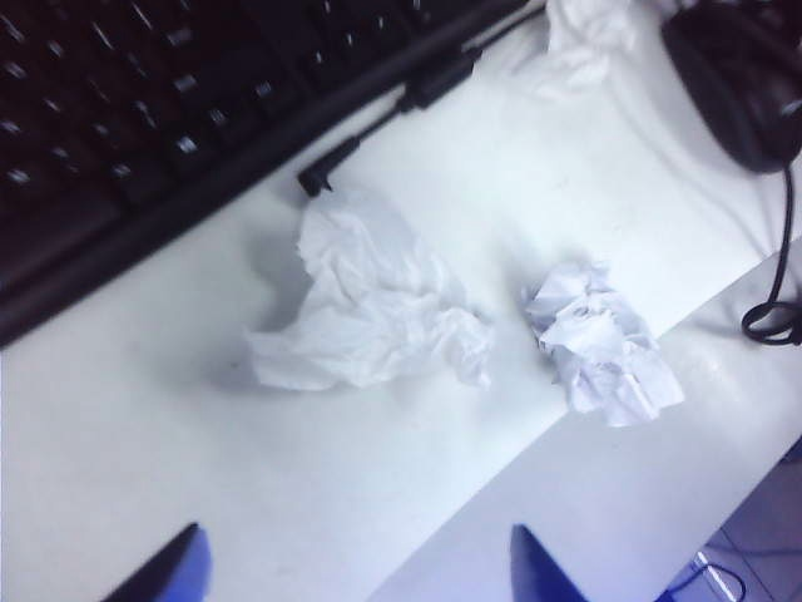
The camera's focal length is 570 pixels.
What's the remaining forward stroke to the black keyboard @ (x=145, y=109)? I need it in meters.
0.187

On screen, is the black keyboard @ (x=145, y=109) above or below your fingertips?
above

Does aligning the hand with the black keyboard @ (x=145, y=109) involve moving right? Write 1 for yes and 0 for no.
0

